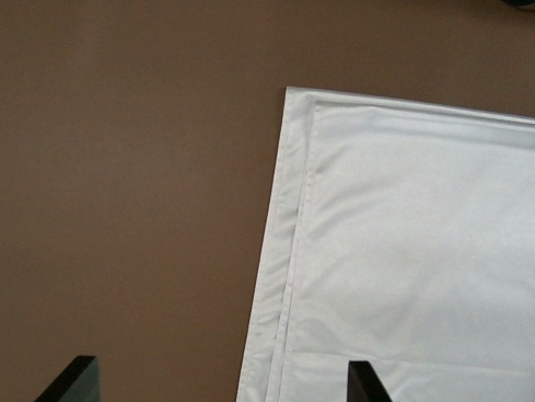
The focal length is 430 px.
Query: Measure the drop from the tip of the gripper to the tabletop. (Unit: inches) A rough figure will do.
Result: The drop is 17 in.
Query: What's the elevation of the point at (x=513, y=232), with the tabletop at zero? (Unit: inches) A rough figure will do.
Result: Its height is 0 in.
